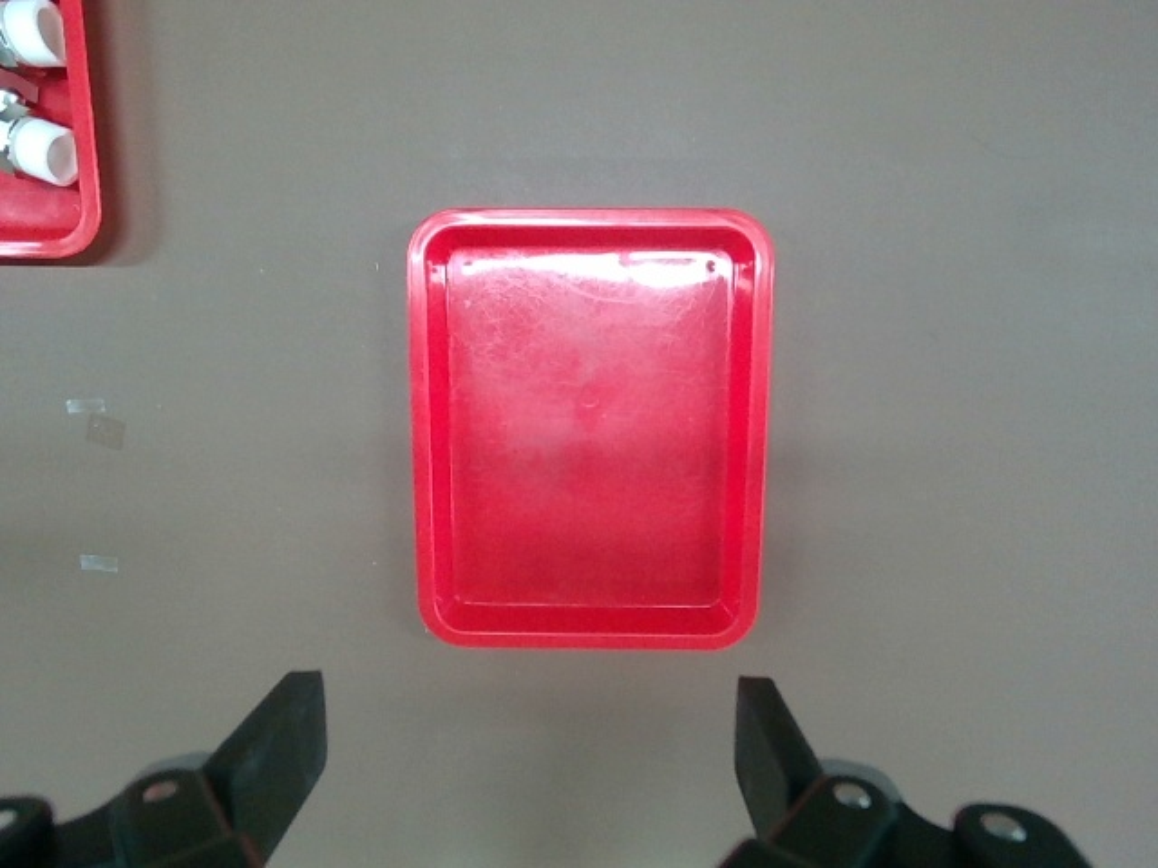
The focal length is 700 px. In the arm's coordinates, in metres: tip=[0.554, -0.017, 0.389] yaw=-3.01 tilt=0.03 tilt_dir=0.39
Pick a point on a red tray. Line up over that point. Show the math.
Red tray: at (592, 344)
Where the gripper would land: (579, 451)
Error right in the image ≈ 0.011 m
Error up in the image ≈ 0.083 m
Image right, in the arm's axes = (cos(yaw), sin(yaw)) = (cos(-3.01), sin(-3.01)) = (-0.991, -0.131)
Image up, in the arm's axes = (-sin(yaw), cos(yaw)) = (0.131, -0.991)
Move = error right × image right + error up × image up = 0.011 × (-0.991, -0.131) + 0.083 × (0.131, -0.991) = (0.000, -0.084) m
Goal = tip + move = (0.554, -0.017) + (0.000, -0.084) = (0.554, -0.101) m
Distance to move = √(0.000² + (-0.084)²) = 0.084 m
Lined up already (within 0.02 m)? 0.084 ≥ 0.02, so no
